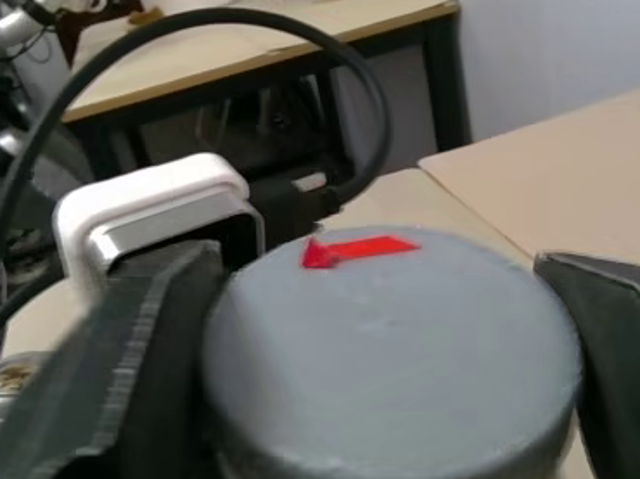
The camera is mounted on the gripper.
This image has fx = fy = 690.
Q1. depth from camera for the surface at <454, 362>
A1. 81 millimeters

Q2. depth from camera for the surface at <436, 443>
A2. 71 millimeters

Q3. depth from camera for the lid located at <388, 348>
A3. 84 millimeters

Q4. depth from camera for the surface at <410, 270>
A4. 97 millimeters

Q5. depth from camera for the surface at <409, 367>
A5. 81 millimeters

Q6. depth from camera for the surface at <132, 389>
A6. 63 millimeters

